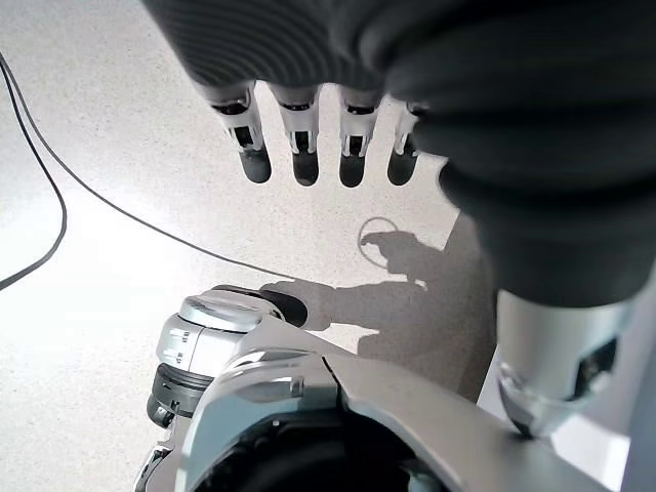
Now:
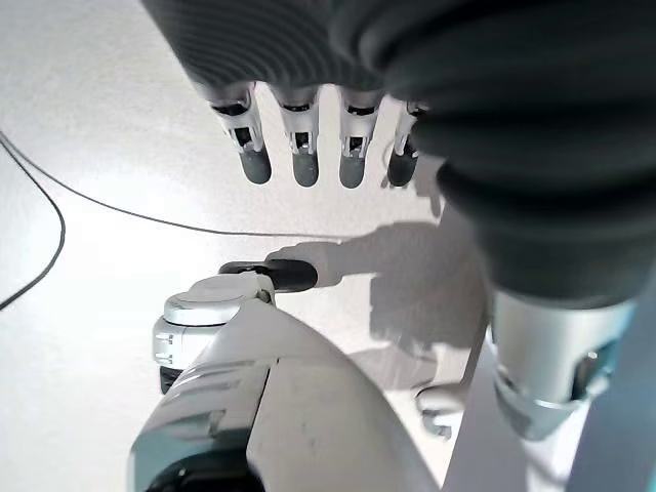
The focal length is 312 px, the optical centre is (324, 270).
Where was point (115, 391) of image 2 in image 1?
[62, 404]
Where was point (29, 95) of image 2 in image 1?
[68, 93]
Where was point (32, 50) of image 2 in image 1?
[84, 56]
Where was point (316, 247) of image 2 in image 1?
[309, 286]
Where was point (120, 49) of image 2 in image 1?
[168, 74]
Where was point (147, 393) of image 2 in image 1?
[97, 412]
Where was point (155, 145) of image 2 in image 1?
[178, 161]
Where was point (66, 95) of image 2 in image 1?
[104, 101]
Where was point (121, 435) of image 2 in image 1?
[54, 458]
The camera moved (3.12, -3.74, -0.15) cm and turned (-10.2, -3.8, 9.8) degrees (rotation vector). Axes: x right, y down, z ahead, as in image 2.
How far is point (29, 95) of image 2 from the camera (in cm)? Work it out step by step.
In image 1: (68, 93)
Lens distortion: small
Corrected for the turn = (68, 93) rotated by (10.2, 3.8, -9.8) degrees = (43, 74)
Shift in y = 74 - 95 = -21 px
Pixels from centre = 74 - 270 = -196 px
Depth = (focal length * move down - pixels from centre * move ahead) / shift = (312 * (-3.74) - (-196) * (-0.15)) / (-21) = (-1166.88 - 29.4) / (-21) = -1196.28 / (-21) = 57.0 cm
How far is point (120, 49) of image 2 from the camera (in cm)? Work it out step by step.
In image 1: (168, 74)
Lens distortion: small
Corrected for the turn = (168, 74) rotated by (10.2, 3.8, -9.8) degrees = (136, 28)
Shift in y = 28 - 49 = -21 px
Pixels from centre = 28 - 270 = -242 px
Depth = (focal length * move down - pixels from centre * move ahead) / shift = (312 * (-3.74) - (-242) * (-0.15)) / (-21) = (-1166.88 - 36.3) / (-21) = -1203.18 / (-21) = 57.3 cm
